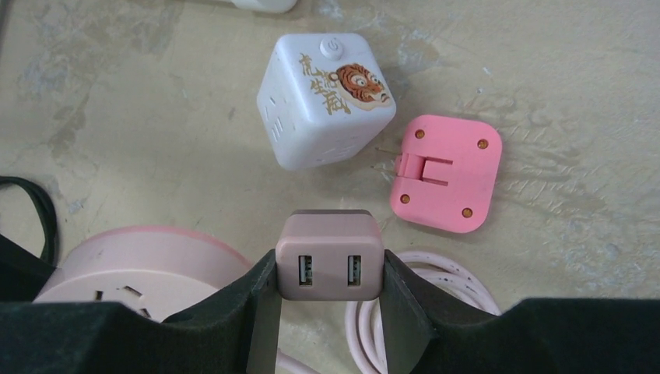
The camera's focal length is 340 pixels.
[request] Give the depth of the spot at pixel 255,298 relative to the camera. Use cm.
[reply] ~8.9 centimeters.
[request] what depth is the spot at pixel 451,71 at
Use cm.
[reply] ~21.3 centimeters.
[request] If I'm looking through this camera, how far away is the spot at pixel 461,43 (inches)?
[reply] ~8.3 inches.
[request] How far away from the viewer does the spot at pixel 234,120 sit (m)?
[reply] ~0.265 meters.
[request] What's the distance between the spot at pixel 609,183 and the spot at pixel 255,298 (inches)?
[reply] ~7.7 inches.
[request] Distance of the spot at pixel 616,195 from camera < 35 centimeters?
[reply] Yep.
